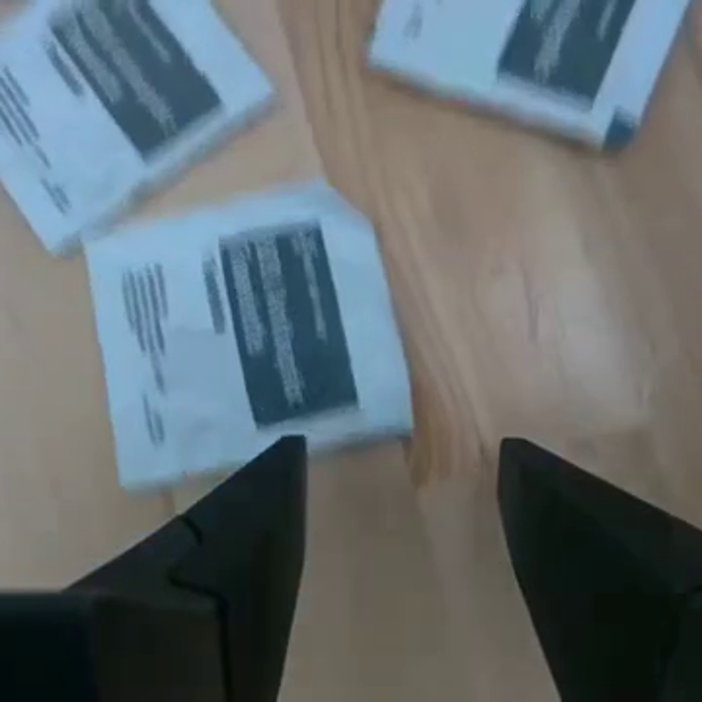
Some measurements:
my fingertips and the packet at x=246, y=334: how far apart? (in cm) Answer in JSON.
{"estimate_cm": 3.9}
